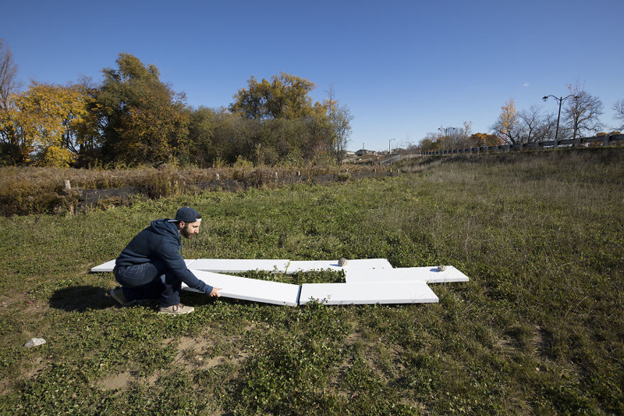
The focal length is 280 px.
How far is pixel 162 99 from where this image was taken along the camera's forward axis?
61.7ft

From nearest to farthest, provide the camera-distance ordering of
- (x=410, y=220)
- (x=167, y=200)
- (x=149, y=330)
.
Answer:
1. (x=149, y=330)
2. (x=410, y=220)
3. (x=167, y=200)

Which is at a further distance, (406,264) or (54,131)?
(54,131)

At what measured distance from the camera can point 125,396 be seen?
219cm

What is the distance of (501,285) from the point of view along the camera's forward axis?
3.71 metres

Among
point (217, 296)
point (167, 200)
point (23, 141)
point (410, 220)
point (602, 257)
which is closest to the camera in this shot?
point (217, 296)

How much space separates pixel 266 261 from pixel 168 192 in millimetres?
7299

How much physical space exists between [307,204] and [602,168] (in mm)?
13029

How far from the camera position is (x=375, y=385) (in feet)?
7.34

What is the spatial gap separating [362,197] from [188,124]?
16739 mm

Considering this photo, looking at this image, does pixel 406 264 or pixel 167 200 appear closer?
pixel 406 264

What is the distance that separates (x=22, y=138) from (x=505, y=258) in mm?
24550

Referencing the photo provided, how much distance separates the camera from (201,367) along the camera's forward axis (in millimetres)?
2510

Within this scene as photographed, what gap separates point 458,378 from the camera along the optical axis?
2.28 metres

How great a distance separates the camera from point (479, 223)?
6.40 m

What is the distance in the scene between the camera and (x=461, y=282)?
393cm

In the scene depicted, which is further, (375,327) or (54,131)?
(54,131)

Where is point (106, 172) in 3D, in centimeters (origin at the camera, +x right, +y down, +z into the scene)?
(-757, -132, 1028)

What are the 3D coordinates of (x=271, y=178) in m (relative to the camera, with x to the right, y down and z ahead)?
(-1.92, -1.39, 13.07)

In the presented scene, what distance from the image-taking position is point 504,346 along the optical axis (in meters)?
2.72

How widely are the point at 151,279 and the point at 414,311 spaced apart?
307cm

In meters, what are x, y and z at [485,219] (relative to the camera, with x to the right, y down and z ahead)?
(4.16, 0.28, 6.69)

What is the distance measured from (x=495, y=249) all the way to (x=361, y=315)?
305cm
